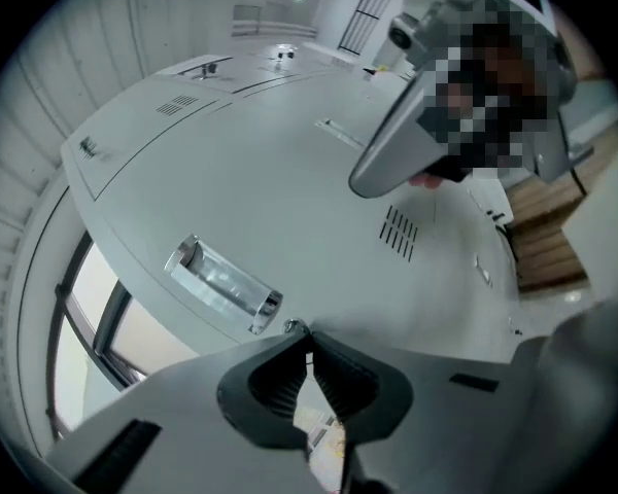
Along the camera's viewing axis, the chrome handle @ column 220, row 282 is 12cm out.
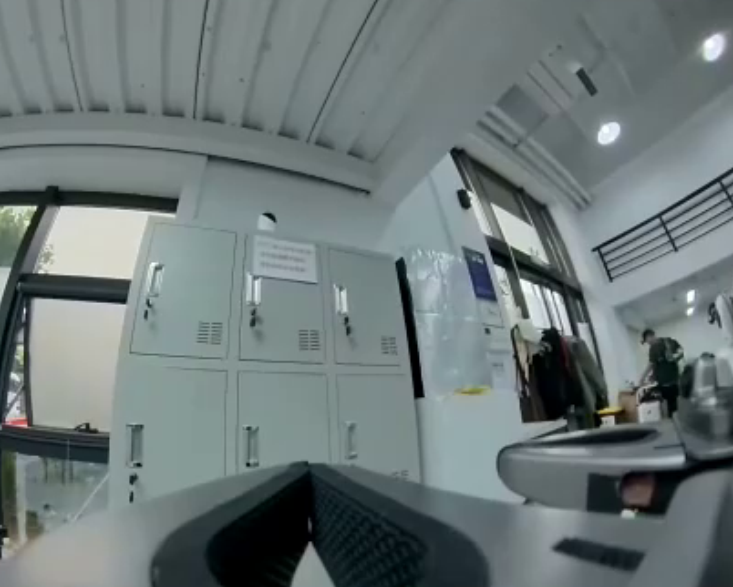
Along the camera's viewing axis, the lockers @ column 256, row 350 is 71cm out.
